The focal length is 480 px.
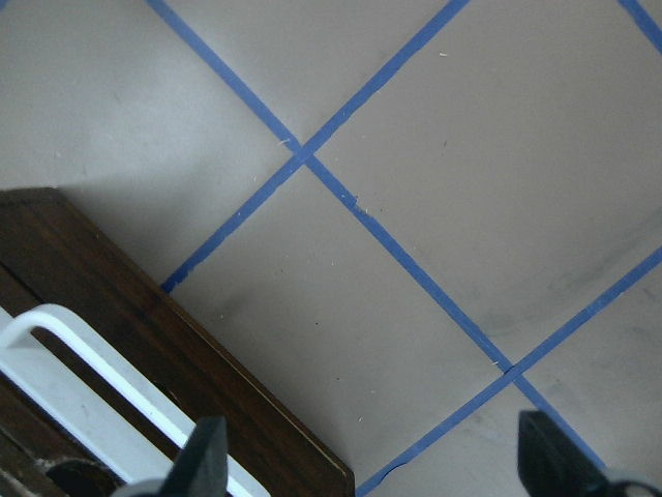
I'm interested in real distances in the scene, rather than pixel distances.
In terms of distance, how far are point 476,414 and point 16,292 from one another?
0.34 metres

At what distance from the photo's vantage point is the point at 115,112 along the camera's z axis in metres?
0.37

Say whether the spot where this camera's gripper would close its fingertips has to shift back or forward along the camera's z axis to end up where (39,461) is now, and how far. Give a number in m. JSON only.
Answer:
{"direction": "forward", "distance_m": 0.045}

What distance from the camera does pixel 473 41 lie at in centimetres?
34.2

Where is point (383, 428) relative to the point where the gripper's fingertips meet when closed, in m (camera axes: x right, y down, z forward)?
(0.031, 0.092, 0.245)

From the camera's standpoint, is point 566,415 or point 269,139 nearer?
point 269,139

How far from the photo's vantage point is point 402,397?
1.307 ft

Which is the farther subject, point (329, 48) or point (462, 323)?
point (462, 323)

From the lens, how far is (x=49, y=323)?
224 millimetres

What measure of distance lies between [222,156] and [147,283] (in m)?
0.12

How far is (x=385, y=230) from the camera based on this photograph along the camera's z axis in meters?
0.37

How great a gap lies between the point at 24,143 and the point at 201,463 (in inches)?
14.07

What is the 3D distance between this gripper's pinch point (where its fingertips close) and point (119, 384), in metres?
0.13

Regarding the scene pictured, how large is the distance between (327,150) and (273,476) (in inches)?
9.22

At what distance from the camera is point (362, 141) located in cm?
36.0

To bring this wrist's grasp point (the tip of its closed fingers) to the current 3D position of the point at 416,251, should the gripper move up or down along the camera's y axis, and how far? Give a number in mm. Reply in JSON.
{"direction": "up", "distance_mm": 57}

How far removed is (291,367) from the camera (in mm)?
398

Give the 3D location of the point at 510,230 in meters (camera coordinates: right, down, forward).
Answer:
(0.136, -0.015, 0.367)

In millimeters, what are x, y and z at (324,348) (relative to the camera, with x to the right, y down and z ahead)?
(-7, 80, 394)

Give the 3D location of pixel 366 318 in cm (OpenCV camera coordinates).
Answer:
(2.8, 5.5, 38.7)

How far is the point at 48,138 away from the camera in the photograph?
1.226ft

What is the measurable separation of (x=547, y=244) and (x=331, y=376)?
0.657 ft

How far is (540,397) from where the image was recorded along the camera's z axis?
15.42 inches

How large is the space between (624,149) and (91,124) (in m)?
0.40

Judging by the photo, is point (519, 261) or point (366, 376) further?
point (366, 376)
